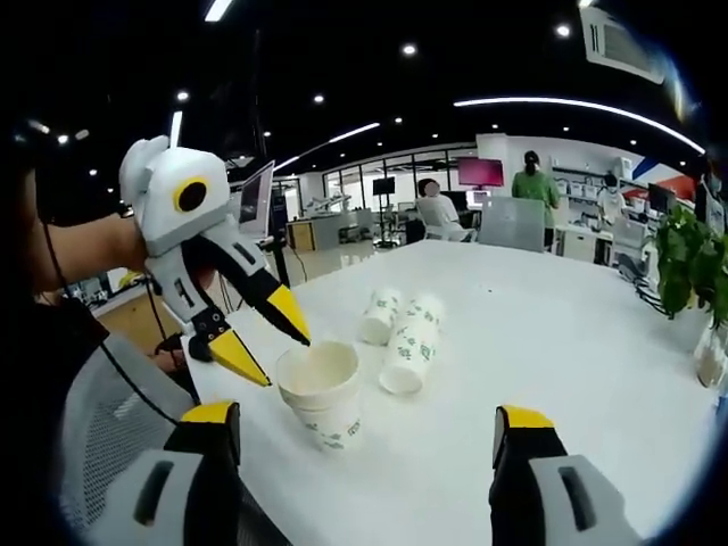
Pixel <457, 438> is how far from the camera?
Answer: 200mm.
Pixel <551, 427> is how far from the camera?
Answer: 66mm.
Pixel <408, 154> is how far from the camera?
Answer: 4941mm.
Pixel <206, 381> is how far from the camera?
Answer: 311mm.
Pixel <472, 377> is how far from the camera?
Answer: 283mm.
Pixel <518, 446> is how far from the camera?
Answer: 63mm.
